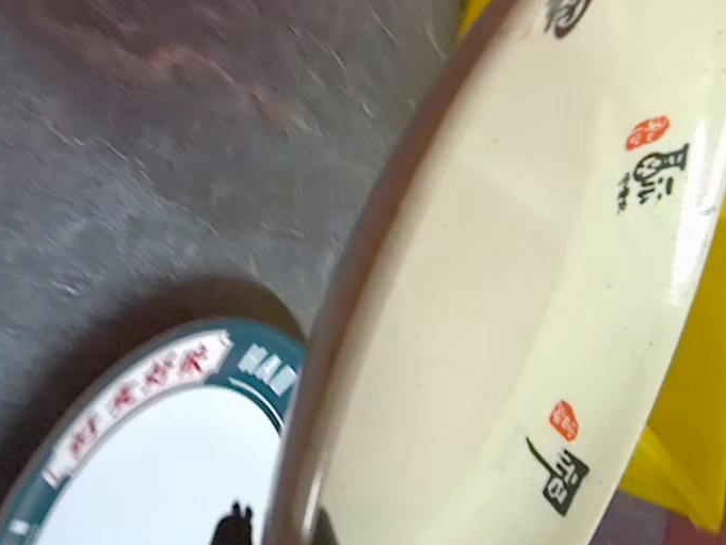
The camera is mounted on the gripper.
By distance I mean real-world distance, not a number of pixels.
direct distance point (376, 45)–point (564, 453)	8.7in
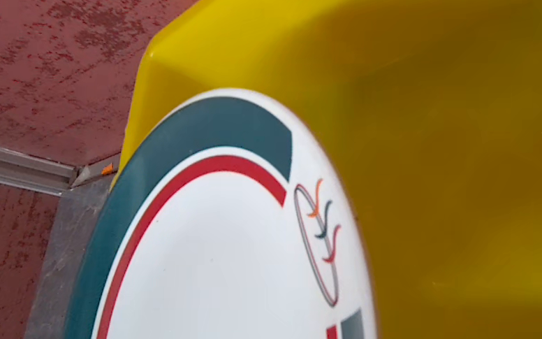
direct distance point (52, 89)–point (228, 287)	14.8in
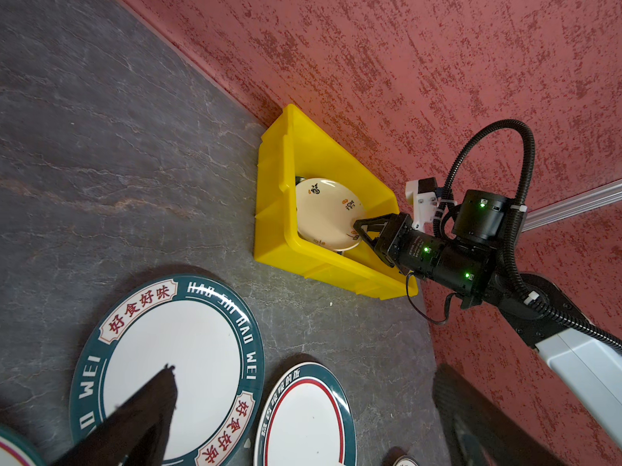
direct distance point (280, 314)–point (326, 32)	16.5in
